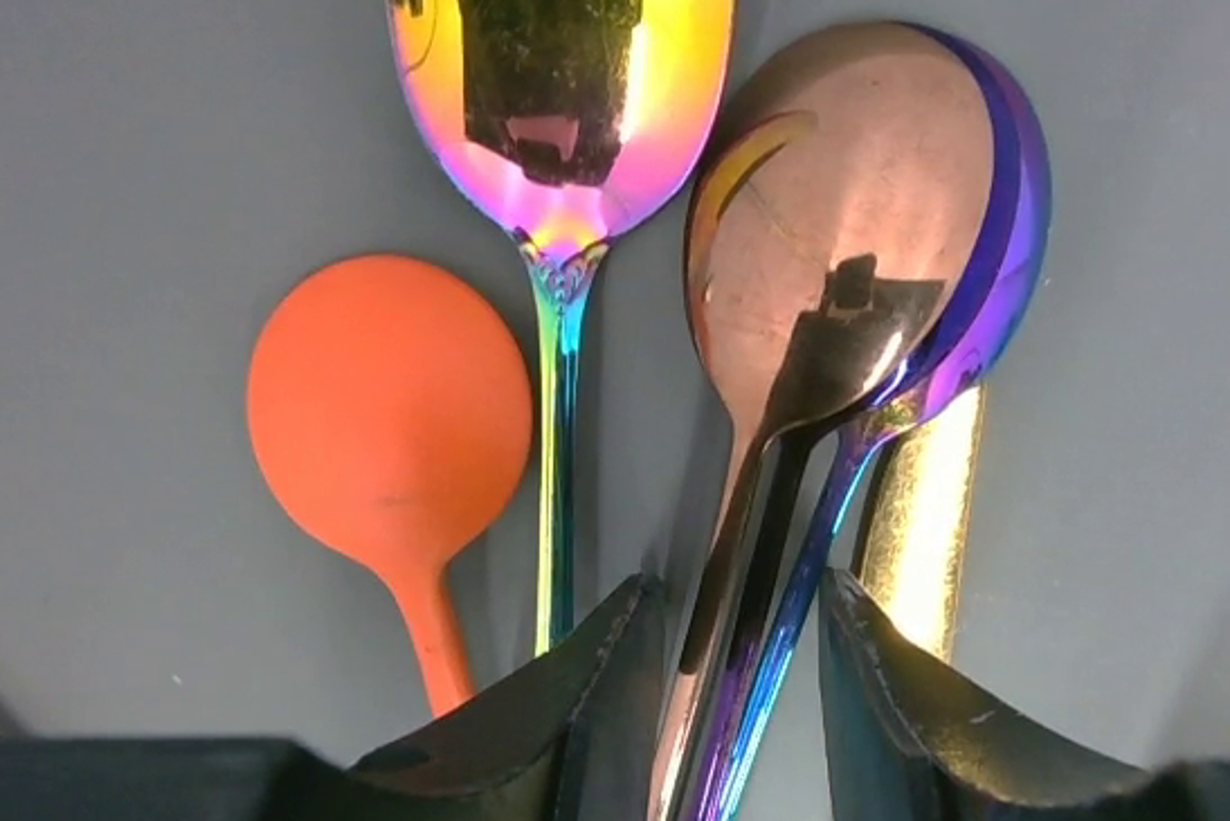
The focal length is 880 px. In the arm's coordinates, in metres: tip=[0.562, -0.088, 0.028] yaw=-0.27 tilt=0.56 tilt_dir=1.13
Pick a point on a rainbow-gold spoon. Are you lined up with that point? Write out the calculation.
Rainbow-gold spoon: pixel (563, 73)
Where the gripper would land: (736, 591)
Error right in the picture ≈ -0.023 m
Error up in the picture ≈ 0.078 m
Picture right, in the arm's axes = (cos(yaw), sin(yaw)) = (cos(-0.27), sin(-0.27)) = (0.964, -0.267)
Picture up, in the arm's axes = (-sin(yaw), cos(yaw)) = (0.267, 0.964)
Move = error right × picture right + error up × picture up = -0.023 × (0.964, -0.267) + 0.078 × (0.267, 0.964) = (-0.001, 0.081) m
Target = tip + move = (0.562, -0.088) + (-0.001, 0.081) = (0.561, -0.007) m
Length of the move = √((-0.001)² + 0.081²) = 0.081 m
Lined up (within 0.02 m)? 0.081 ≥ 0.02, so no
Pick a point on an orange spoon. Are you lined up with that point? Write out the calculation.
Orange spoon: pixel (387, 410)
Where the gripper would land: (736, 591)
Error right in the picture ≈ -0.050 m
Error up in the picture ≈ 0.036 m
Picture right, in the arm's axes = (cos(yaw), sin(yaw)) = (cos(-0.27), sin(-0.27)) = (0.964, -0.267)
Picture up, in the arm's axes = (-sin(yaw), cos(yaw)) = (0.267, 0.964)
Move = error right × picture right + error up × picture up = -0.050 × (0.964, -0.267) + 0.036 × (0.267, 0.964) = (-0.039, 0.048) m
Target = tip + move = (0.562, -0.088) + (-0.039, 0.048) = (0.523, -0.040) m
Length of the move = √((-0.039)² + 0.048²) = 0.062 m
Lined up (within 0.02 m)? 0.062 ≥ 0.02, so no
